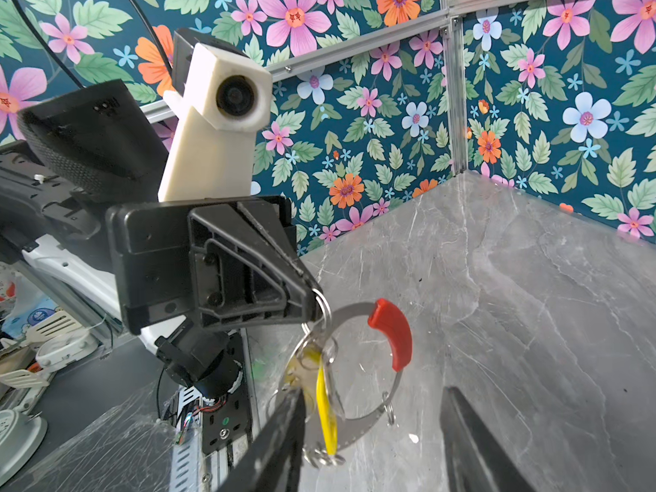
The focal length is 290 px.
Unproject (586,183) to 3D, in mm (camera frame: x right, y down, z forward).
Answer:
(541, -122, 525)

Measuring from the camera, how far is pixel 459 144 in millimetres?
833

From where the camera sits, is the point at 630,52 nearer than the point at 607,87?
Yes

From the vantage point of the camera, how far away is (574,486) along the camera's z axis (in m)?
0.276

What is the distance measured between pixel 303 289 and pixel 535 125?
0.719m

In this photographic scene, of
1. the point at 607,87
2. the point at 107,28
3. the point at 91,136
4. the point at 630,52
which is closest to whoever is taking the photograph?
the point at 91,136

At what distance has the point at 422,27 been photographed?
66.0 cm

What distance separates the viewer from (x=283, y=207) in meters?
0.218

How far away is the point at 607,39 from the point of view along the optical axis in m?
0.405

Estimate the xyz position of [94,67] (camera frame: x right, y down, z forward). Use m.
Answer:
(-0.398, -0.292, 0.563)

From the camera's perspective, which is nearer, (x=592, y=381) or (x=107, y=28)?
(x=592, y=381)

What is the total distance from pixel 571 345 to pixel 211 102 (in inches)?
19.78

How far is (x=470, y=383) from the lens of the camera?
1.275 feet

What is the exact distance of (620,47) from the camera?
0.393 metres

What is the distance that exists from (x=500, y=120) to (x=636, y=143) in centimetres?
30.2

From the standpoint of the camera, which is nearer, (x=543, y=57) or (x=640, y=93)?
(x=640, y=93)

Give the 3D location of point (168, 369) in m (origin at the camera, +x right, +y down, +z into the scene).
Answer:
(-0.216, 0.160, 0.447)

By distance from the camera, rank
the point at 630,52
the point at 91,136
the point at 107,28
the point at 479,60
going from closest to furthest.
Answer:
the point at 91,136, the point at 630,52, the point at 107,28, the point at 479,60

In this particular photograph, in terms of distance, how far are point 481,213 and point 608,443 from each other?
0.469 m

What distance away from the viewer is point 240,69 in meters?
0.144

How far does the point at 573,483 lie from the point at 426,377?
0.189 metres

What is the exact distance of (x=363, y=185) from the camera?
32.57 inches

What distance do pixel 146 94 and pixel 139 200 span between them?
49.6 centimetres
